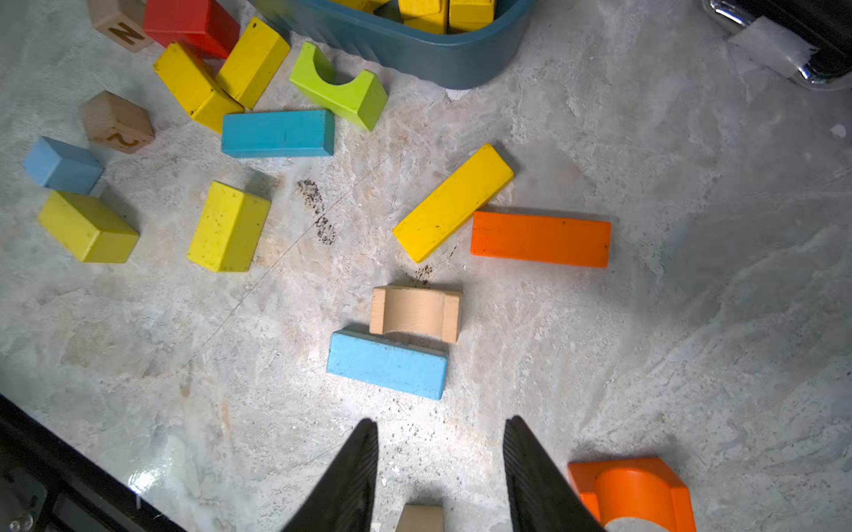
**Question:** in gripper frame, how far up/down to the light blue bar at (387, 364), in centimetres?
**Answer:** Down: 6.8 centimetres.

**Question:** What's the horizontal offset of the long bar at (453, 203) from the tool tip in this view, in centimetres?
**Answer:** Right: 1.5 centimetres.

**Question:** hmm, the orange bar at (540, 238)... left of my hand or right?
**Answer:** Right.

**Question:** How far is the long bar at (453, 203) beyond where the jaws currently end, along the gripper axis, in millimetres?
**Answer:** 145 millimetres.

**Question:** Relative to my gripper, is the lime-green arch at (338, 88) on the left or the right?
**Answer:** Left.

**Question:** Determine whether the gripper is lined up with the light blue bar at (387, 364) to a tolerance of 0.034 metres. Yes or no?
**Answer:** No.

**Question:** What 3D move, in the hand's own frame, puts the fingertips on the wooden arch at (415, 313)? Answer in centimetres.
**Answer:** Left: 1.2 centimetres, then down: 3.9 centimetres, then forward: 11.7 centimetres.

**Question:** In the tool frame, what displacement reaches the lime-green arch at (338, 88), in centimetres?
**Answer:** Left: 6.7 centimetres, then up: 9.7 centimetres, then forward: 17.9 centimetres.

